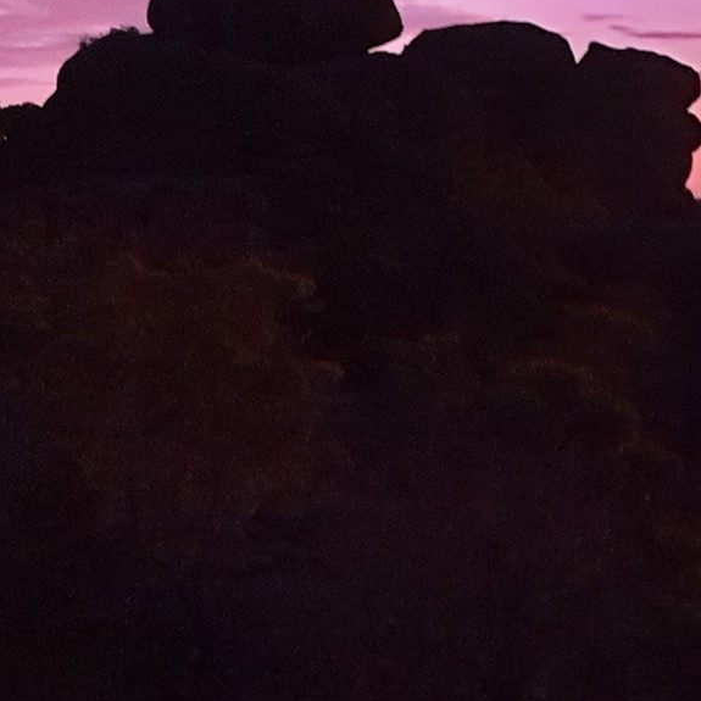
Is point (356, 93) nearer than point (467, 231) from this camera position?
No

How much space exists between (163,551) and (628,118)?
144ft

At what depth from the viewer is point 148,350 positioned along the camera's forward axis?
1811 cm

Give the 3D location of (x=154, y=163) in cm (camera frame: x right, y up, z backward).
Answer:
(-629, 599, -5343)

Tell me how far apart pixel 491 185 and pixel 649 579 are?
95.6 ft

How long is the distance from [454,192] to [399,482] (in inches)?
997

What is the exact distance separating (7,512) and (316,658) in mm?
3654

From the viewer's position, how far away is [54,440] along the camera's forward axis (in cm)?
1862

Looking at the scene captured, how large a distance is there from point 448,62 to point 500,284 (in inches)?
911

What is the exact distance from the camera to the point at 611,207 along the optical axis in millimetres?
53977

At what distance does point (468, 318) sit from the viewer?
3509 cm

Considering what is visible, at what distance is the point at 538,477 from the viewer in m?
19.1

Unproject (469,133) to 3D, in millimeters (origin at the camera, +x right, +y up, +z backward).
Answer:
(3758, 6878, -53508)

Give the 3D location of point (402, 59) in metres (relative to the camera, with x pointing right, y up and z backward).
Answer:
(1.74, 9.75, -56.23)

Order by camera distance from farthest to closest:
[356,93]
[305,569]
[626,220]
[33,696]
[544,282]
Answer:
[356,93] > [626,220] > [544,282] > [305,569] > [33,696]

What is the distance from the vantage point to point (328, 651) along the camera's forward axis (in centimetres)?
1827

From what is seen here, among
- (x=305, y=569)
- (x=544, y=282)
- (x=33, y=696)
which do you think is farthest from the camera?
(x=544, y=282)

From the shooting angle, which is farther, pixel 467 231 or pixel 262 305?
pixel 467 231

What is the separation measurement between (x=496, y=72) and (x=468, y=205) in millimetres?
17192

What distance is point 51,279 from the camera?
30.8 metres

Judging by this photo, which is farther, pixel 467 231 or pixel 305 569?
pixel 467 231

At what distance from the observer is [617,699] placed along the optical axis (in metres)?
16.7

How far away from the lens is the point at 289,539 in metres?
21.2
